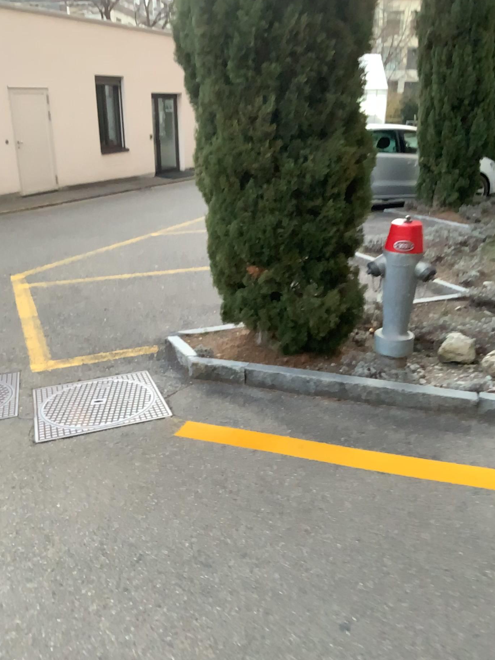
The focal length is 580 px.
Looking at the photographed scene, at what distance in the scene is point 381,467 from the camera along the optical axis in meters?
2.48

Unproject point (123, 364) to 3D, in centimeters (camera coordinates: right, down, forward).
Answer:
(-79, 22, 372)

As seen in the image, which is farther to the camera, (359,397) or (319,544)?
(359,397)

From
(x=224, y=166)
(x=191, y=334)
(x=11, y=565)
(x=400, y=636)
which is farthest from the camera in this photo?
(x=191, y=334)

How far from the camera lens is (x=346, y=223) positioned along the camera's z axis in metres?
3.22

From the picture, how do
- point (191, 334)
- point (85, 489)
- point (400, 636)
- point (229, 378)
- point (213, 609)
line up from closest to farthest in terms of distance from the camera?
point (400, 636) < point (213, 609) < point (85, 489) < point (229, 378) < point (191, 334)

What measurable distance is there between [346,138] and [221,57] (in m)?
0.77

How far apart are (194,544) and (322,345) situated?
1708 mm

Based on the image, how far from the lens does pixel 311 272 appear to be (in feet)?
10.8

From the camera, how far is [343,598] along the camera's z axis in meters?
1.85

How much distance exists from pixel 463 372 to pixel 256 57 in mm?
2003

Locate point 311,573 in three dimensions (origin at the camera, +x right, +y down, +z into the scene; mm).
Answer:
(211, 811, 1949)

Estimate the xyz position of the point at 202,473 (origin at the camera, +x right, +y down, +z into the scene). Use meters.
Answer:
(-0.20, 0.62, 2.52)

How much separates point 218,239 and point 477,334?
5.58 feet

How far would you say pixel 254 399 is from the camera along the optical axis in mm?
3135

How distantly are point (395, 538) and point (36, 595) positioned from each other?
4.06 feet

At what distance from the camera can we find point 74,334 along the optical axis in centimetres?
434

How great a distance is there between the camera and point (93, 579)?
1965 mm

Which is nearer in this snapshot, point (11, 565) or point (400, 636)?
point (400, 636)

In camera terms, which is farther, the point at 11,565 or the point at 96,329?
the point at 96,329

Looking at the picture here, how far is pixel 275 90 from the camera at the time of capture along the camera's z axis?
9.38 feet

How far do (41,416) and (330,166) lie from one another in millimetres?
1994

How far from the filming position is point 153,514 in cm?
228
